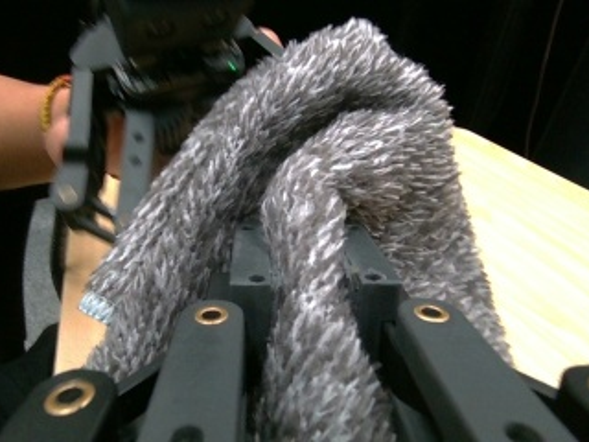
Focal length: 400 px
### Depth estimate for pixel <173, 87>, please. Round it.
0.14 metres

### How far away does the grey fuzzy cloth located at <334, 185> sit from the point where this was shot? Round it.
0.09 metres

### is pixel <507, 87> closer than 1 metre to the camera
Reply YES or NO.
NO

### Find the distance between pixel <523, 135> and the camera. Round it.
1.35 metres

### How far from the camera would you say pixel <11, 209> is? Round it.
0.36 metres

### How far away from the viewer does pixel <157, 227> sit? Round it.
0.08 metres

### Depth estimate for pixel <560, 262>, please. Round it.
0.39 metres

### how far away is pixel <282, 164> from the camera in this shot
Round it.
0.09 metres

